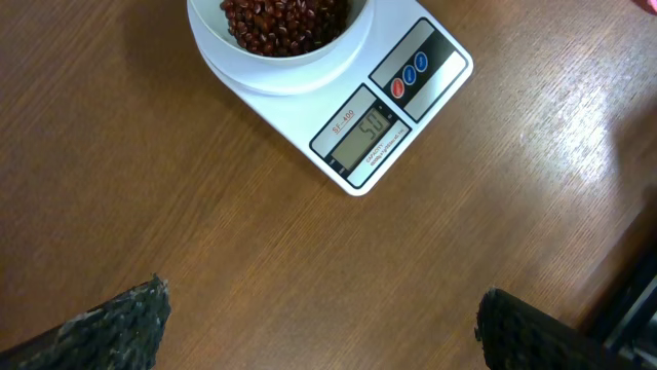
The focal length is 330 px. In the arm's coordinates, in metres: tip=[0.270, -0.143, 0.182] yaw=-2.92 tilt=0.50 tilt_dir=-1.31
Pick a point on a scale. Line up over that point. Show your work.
Scale: pixel (350, 104)
Going straight down, the gripper lands at: (332, 233)
Error right in the image: about 0.014 m
Error up in the image: about 0.106 m
Image right, in the arm's axes = (cos(yaw), sin(yaw)) = (cos(-2.92), sin(-2.92)) = (-0.976, -0.220)
Image up, in the arm's axes = (-sin(yaw), cos(yaw)) = (0.220, -0.976)
Move = error right * image right + error up * image up = 0.014 * (-0.976, -0.220) + 0.106 * (0.220, -0.976) = (0.010, -0.107) m
Goal = tip + move = (0.270, -0.143) + (0.010, -0.107) = (0.280, -0.250) m
Length of the move = sqrt(0.010^2 + (-0.107)^2) = 0.107 m
Lined up to begin with (within 0.02 m)? 0.107 >= 0.02, so no
